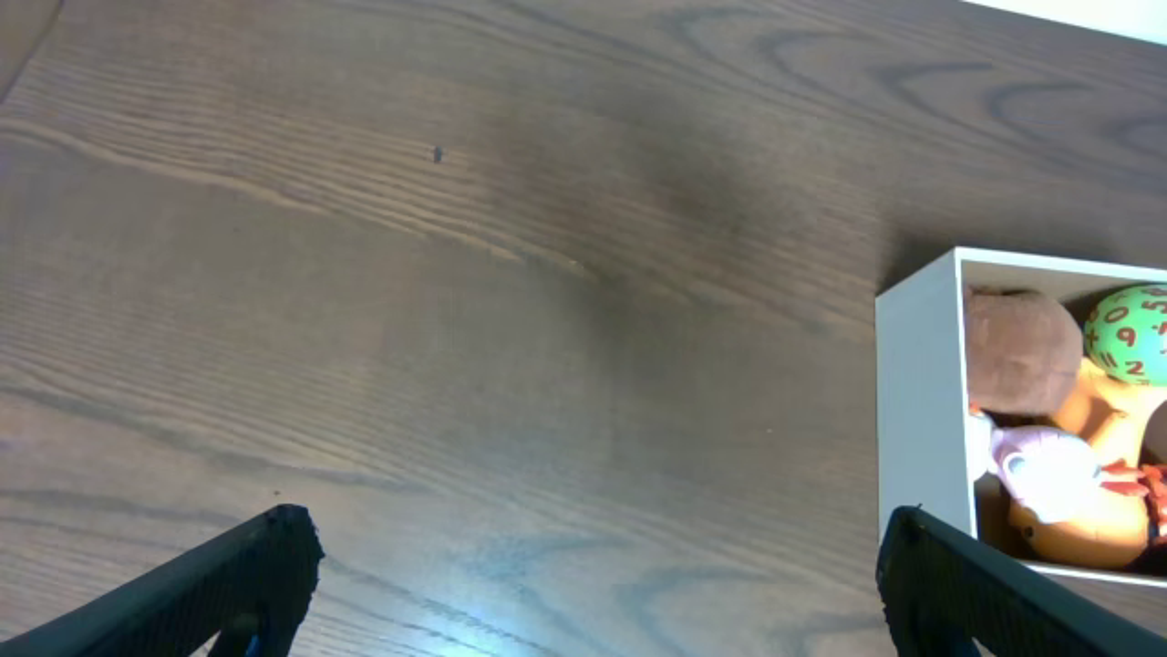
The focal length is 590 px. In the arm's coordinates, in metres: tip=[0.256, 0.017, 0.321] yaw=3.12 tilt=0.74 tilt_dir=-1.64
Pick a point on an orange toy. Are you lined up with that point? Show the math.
Orange toy: at (1100, 539)
Spot straight below the gripper: (561, 509)
Offset right in the picture ≈ 0.334 m
Offset up in the picture ≈ -0.014 m
Picture right, in the arm's axes = (cos(yaw), sin(yaw)) = (cos(3.12), sin(3.12)) = (-1.000, 0.022)
Picture up, in the arm's axes = (-sin(yaw), cos(yaw)) = (-0.022, -1.000)
Move = offset right × picture right + offset up × picture up = 0.334 × (-1.000, 0.022) + (-0.014) × (-0.022, -1.000) = (-0.334, 0.021) m
Goal = tip + move = (0.256, 0.017) + (-0.334, 0.021) = (-0.078, 0.038) m
Distance to move = √((-0.334)² + 0.021²) = 0.335 m
Lined up (within 0.02 m)? 0.335 ≥ 0.02, so no
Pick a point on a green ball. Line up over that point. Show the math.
Green ball: at (1127, 318)
Spot straight below the gripper: (561, 509)
Offset right in the picture ≈ 0.350 m
Offset up in the picture ≈ 0.119 m
Picture right, in the arm's axes = (cos(yaw), sin(yaw)) = (cos(3.12), sin(3.12)) = (-1.000, 0.022)
Picture up, in the arm's axes = (-sin(yaw), cos(yaw)) = (-0.022, -1.000)
Move = offset right × picture right + offset up × picture up = 0.350 × (-1.000, 0.022) + 0.119 × (-0.022, -1.000) = (-0.353, -0.111) m
Goal = tip + move = (0.256, 0.017) + (-0.353, -0.111) = (-0.097, -0.094) m
Distance to move = √((-0.353)² + (-0.111)²) = 0.370 m
Lined up before moving (within 0.02 m)? 0.370 ≥ 0.02, so no
